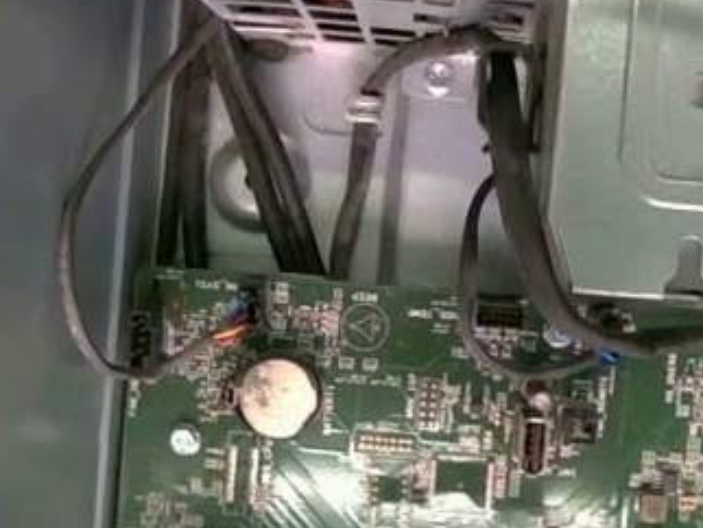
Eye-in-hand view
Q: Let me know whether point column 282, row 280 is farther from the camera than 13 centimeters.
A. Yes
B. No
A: A.
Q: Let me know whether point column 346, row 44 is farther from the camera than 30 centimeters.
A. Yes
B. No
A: B.
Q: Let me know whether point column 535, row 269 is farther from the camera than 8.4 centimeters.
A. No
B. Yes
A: B.
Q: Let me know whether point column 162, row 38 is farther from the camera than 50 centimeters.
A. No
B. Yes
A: A.
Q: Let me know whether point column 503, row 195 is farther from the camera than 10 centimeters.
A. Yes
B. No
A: A.
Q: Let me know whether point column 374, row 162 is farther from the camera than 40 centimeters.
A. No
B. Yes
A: A.
